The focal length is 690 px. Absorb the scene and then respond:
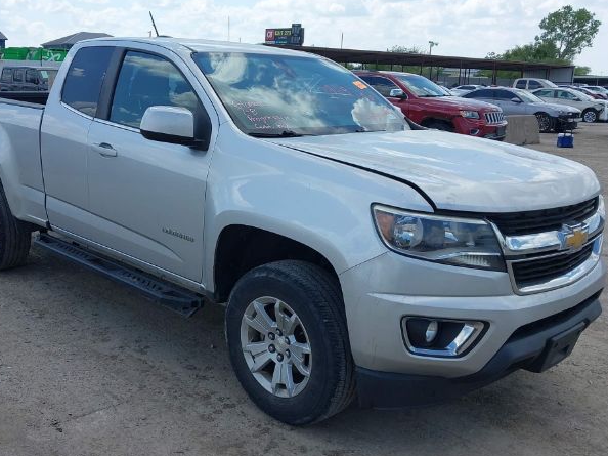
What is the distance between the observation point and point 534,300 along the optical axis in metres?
3.15

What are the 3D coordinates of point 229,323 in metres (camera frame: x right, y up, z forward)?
(-0.40, -0.51, 3.70)

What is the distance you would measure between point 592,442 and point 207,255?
221 centimetres

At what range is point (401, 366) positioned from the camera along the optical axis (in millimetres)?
3047

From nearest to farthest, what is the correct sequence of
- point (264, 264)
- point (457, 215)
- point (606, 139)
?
point (457, 215) < point (264, 264) < point (606, 139)

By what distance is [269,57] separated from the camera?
4.61m

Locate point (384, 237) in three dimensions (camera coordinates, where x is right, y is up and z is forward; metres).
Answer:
(0.34, -0.04, 3.01)

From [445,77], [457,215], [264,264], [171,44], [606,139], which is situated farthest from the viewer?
[445,77]

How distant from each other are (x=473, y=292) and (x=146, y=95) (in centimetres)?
246

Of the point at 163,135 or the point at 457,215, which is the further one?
the point at 163,135

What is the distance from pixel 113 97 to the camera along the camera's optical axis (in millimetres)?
4540

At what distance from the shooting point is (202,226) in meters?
3.78

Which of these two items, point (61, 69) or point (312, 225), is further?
point (61, 69)

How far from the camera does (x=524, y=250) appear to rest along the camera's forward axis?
313cm

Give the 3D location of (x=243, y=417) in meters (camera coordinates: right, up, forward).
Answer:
(-0.33, -1.01, 3.65)

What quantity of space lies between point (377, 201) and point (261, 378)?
3.98ft

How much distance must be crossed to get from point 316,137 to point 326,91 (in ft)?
2.40

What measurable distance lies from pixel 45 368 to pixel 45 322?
2.66 ft

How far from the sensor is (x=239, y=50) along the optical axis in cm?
453

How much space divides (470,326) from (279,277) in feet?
3.01

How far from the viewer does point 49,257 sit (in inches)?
253

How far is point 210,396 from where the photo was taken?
387cm

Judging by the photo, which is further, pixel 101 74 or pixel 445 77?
pixel 445 77
